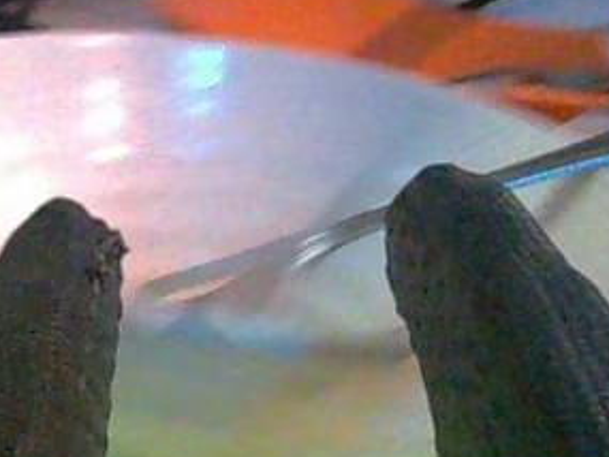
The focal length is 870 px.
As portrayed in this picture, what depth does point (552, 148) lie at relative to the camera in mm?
198

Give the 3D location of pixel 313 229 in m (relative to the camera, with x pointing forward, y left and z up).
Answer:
(0.209, -0.001, 0.000)

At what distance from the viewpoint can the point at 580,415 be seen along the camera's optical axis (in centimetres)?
6.6

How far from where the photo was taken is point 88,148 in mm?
206

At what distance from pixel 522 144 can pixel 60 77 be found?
0.364ft

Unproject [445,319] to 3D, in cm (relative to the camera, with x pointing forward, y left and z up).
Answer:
(8.6, -1.3, -0.9)

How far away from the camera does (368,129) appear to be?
223mm

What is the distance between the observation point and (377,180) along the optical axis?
0.217 metres

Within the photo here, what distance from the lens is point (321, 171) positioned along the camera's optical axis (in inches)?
8.66

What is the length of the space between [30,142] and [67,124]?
1.1cm

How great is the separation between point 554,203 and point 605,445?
0.424 ft

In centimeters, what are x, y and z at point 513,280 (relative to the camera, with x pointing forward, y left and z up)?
(7.8, -1.8, -0.5)

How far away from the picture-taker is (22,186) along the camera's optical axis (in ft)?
0.624

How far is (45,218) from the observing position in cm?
9.3

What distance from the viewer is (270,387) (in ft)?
0.376

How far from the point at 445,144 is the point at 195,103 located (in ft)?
0.209
